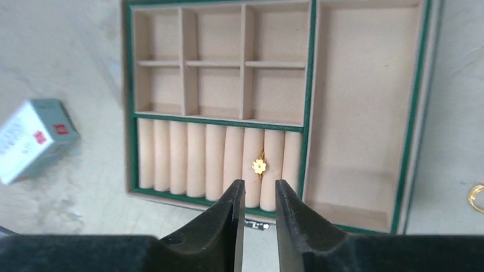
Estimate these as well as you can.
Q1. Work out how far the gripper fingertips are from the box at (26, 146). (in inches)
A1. 12.6 in

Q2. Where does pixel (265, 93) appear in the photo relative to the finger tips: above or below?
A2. above

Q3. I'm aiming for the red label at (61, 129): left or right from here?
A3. left

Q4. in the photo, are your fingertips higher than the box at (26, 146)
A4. no

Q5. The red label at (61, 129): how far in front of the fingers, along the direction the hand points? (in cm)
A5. 14.7 cm

